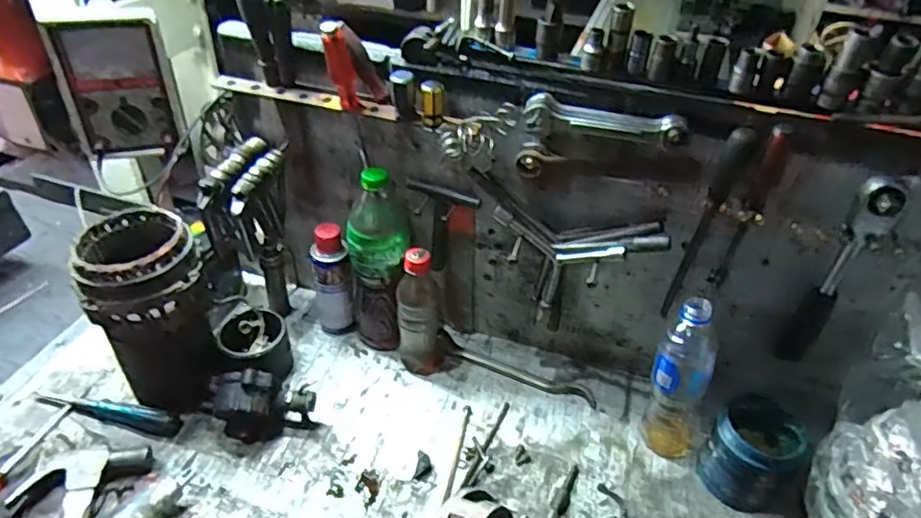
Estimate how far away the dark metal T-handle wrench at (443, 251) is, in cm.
81.2
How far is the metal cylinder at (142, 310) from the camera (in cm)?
73.0
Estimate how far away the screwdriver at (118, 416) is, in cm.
74.9
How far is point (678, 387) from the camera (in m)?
0.67
